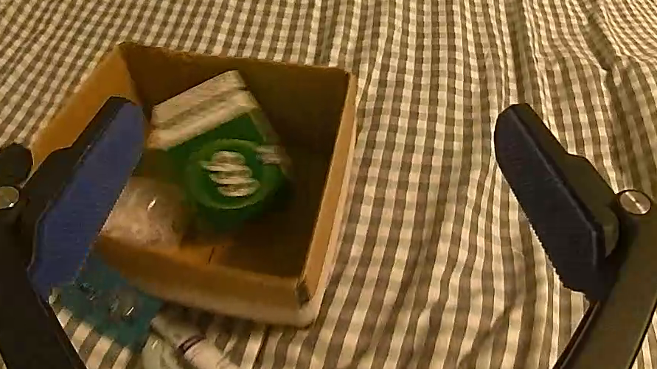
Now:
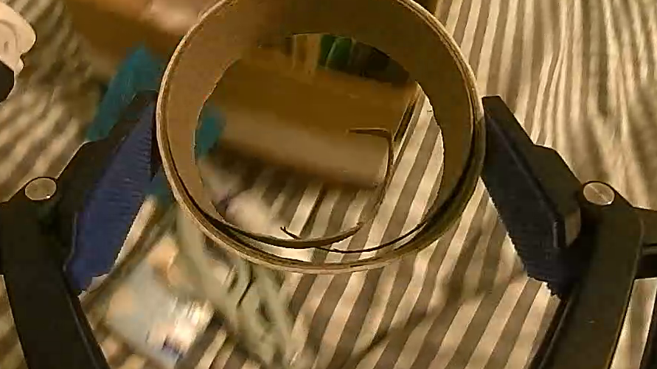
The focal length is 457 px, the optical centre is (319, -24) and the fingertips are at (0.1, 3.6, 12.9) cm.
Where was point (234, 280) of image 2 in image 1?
out of view
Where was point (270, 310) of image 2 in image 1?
out of view
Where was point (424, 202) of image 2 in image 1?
[357, 333]
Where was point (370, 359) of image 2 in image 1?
out of view
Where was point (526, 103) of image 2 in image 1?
[451, 227]
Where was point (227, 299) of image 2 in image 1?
out of view
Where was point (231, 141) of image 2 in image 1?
[178, 300]
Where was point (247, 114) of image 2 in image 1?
[179, 289]
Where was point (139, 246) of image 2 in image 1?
out of view
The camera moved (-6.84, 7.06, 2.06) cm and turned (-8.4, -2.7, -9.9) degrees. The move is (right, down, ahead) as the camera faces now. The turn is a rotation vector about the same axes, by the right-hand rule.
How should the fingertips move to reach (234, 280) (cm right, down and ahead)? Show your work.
Match in image 1: out of view, so can't triangulate
Estimated depth ≈ 21.5 cm
Right of the camera ≈ -4.9 cm
Down from the camera ≈ 17.4 cm
Offset = (right, down, depth) - fingertips = (-4.9, 17.4, 21.5) - (0.1, 3.6, 12.9) = (-5.0, 13.8, 8.6) cm
Would closing now pinch that exact spot? no
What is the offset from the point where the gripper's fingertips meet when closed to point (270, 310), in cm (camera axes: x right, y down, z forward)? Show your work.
Match in image 1: out of view, so can't triangulate
Estimated depth ≈ 20.5 cm
Right of the camera ≈ -2.8 cm
Down from the camera ≈ 18.8 cm
Offset = (right, down, depth) - fingertips = (-2.8, 18.8, 20.5) - (0.1, 3.6, 12.9) = (-2.9, 15.2, 7.6) cm
Would closing now pinch that exact spot? no
